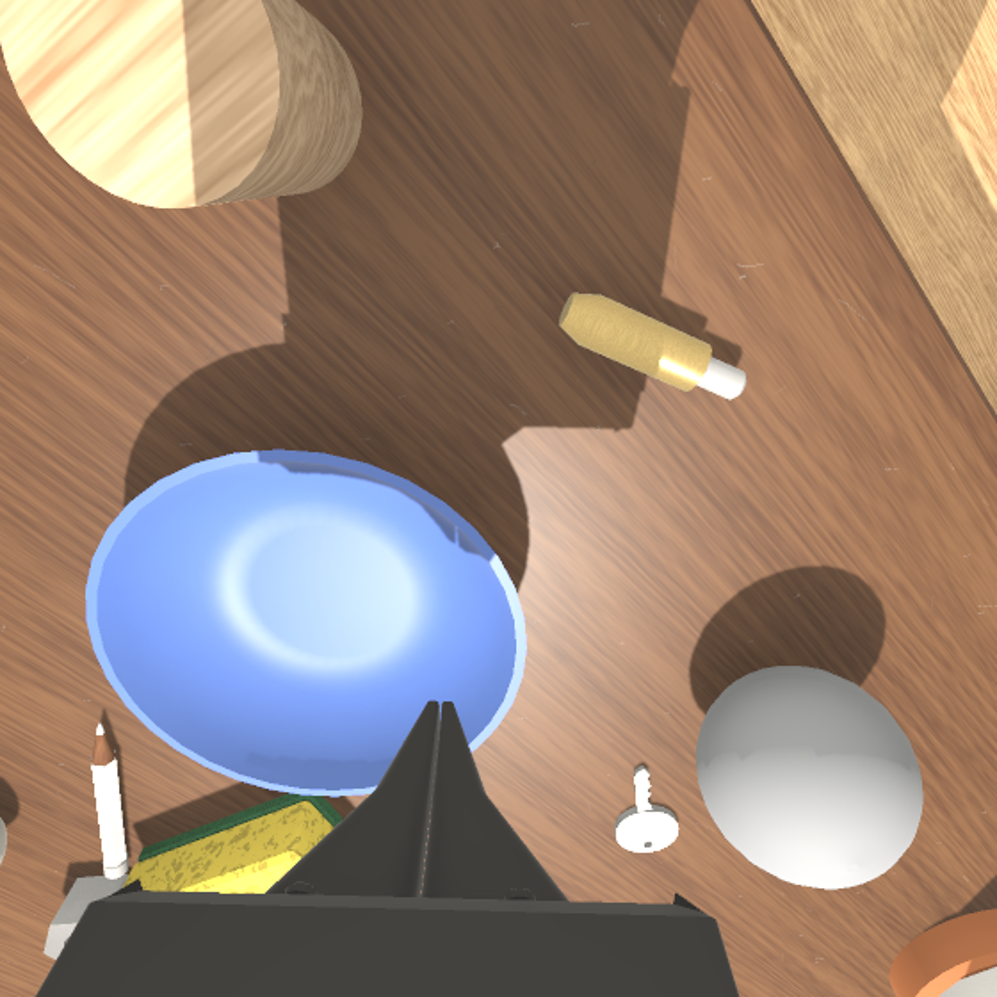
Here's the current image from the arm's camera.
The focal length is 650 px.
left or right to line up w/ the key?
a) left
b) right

b) right

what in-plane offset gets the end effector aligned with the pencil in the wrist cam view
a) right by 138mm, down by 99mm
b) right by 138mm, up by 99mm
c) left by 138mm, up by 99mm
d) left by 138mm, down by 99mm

d) left by 138mm, down by 99mm

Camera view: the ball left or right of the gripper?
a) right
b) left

a) right

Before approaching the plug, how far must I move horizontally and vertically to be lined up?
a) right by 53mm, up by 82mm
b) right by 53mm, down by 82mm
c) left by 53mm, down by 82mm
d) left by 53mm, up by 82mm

a) right by 53mm, up by 82mm

